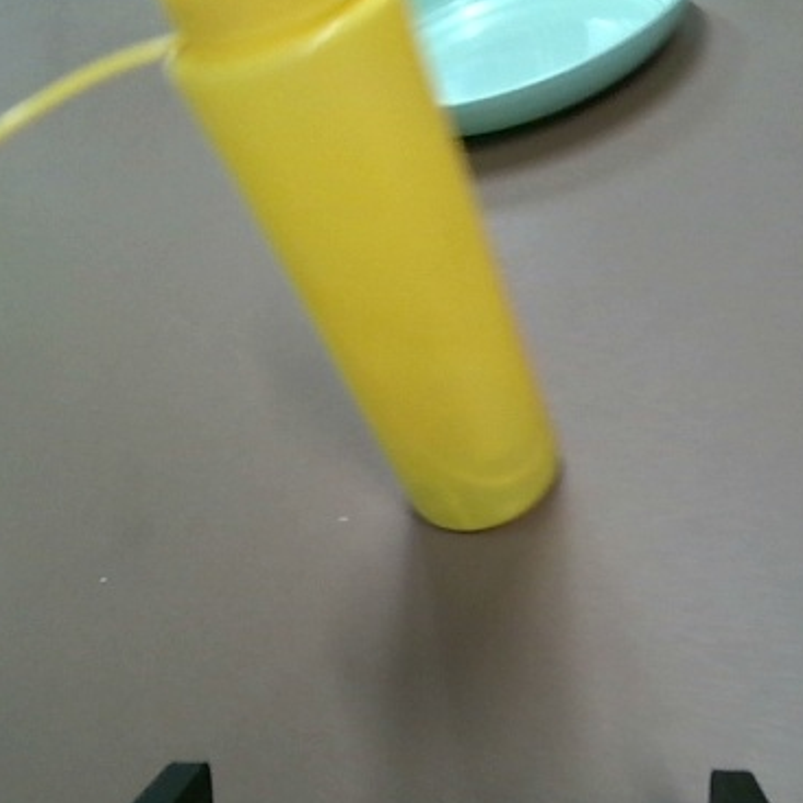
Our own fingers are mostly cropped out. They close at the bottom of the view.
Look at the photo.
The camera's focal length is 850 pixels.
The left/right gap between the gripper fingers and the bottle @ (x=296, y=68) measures 26 millimetres left.
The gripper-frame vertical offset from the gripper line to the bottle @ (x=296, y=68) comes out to 128 millimetres up.
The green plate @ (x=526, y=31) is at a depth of 442 millimetres.
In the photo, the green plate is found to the right of the gripper.
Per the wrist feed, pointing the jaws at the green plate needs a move up.
